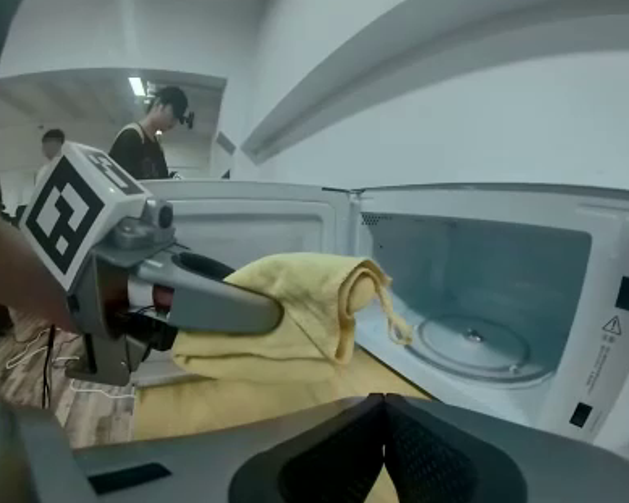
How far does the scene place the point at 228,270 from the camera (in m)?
0.227

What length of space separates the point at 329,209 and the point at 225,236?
0.453ft

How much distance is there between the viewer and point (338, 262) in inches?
6.04

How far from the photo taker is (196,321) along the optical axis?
6.20 inches

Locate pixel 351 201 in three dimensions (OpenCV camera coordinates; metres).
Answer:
(0.051, -0.072, 0.347)

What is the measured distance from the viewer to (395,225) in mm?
385

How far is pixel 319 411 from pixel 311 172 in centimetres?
116.6

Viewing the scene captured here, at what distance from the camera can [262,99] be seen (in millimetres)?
1404

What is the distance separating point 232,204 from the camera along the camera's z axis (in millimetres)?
299

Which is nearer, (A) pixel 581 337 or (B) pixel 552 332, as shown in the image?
(A) pixel 581 337

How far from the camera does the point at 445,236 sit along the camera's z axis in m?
0.455

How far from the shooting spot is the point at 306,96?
3.368 feet

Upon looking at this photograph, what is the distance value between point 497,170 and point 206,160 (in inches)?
150.09

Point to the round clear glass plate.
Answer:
(474, 338)

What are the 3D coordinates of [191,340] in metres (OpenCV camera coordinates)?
(-0.090, 0.061, 0.168)

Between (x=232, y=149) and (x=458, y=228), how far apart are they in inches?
81.92

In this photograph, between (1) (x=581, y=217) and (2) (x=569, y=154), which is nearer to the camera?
(1) (x=581, y=217)

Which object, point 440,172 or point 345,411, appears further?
point 440,172
